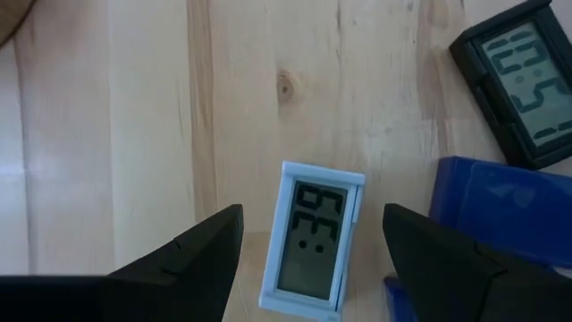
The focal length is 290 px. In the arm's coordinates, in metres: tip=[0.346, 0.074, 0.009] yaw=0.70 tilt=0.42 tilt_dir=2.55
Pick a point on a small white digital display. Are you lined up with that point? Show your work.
Small white digital display: at (312, 241)
Where the gripper would land: (316, 211)
Offset right in the picture ≈ -0.002 m
Offset up in the picture ≈ -0.013 m
Picture right, in the arm's axes = (cos(yaw), sin(yaw)) = (cos(0.70), sin(0.70)) = (0.765, 0.644)
Picture up, in the arm's axes = (-sin(yaw), cos(yaw)) = (-0.644, 0.765)
Move = offset right * picture right + offset up * picture up = -0.002 * (0.765, 0.644) + (-0.013) * (-0.644, 0.765) = (0.007, -0.011) m
Goal = tip + move = (0.346, 0.074) + (0.007, -0.011) = (0.353, 0.063) m
Length of the move = sqrt(0.007^2 + (-0.011)^2) = 0.013 m
Lined up (within 0.02 m)? 0.013 < 0.02, so yes
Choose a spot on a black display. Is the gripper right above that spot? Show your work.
Black display: at (524, 80)
Where the gripper would land: (316, 211)
Offset right in the picture ≈ 0.080 m
Offset up in the picture ≈ 0.050 m
Picture right, in the arm's axes = (cos(yaw), sin(yaw)) = (cos(0.70), sin(0.70)) = (0.765, 0.644)
Picture up, in the arm's axes = (-sin(yaw), cos(yaw)) = (-0.644, 0.765)
Move = offset right * picture right + offset up * picture up = 0.080 * (0.765, 0.644) + 0.050 * (-0.644, 0.765) = (0.029, 0.090) m
Goal = tip + move = (0.346, 0.074) + (0.029, 0.090) = (0.375, 0.164) m
Length of the move = sqrt(0.029^2 + 0.090^2) = 0.095 m
Lined up (within 0.02 m)? 0.095 >= 0.02, so no
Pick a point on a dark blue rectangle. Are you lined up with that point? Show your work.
Dark blue rectangle: at (500, 210)
Where the gripper would land: (316, 211)
Offset right in the picture ≈ 0.069 m
Offset up in the picture ≈ 0.001 m
Picture right, in the arm's axes = (cos(yaw), sin(yaw)) = (cos(0.70), sin(0.70)) = (0.765, 0.644)
Picture up, in the arm's axes = (-sin(yaw), cos(yaw)) = (-0.644, 0.765)
Move = offset right * picture right + offset up * picture up = 0.069 * (0.765, 0.644) + 0.001 * (-0.644, 0.765) = (0.052, 0.045) m
Goal = tip + move = (0.346, 0.074) + (0.052, 0.045) = (0.398, 0.119) m
Length of the move = sqrt(0.052^2 + 0.045^2) = 0.069 m
Lined up (within 0.02 m)? 0.069 >= 0.02, so no
